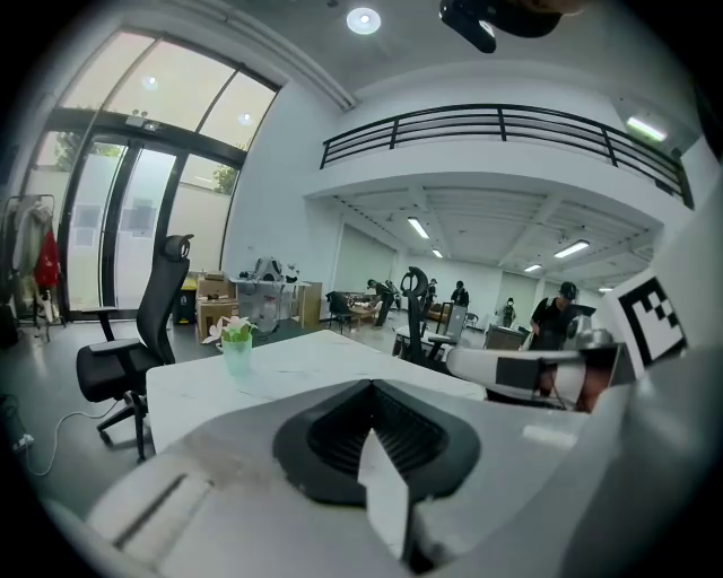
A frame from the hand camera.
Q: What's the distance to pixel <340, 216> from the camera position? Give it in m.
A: 3.59m.
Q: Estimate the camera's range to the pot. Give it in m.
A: 0.32m.
